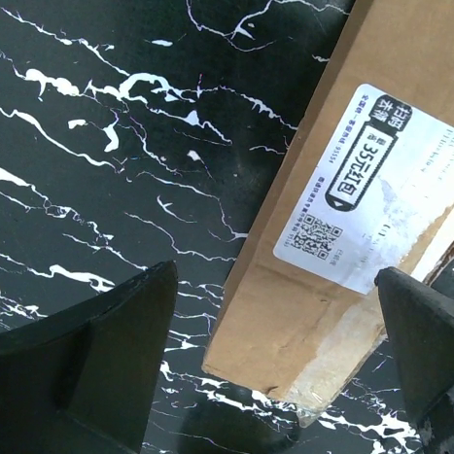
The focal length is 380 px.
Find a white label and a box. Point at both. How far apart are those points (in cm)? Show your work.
White label: at (394, 165), depth ≈ 13.6 cm
Box: at (445, 83), depth ≈ 12.2 cm
Offset in the image plane ≈ 2.8 cm
Depth offset = 13.6 - 12.2 = 1.4 cm
Distance = √(offset in the image plane² + depth offset²) = √(2.8² + 1.4²) = 3.1 cm
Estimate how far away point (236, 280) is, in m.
0.180
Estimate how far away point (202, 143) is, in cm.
21.3
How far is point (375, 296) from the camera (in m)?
0.164
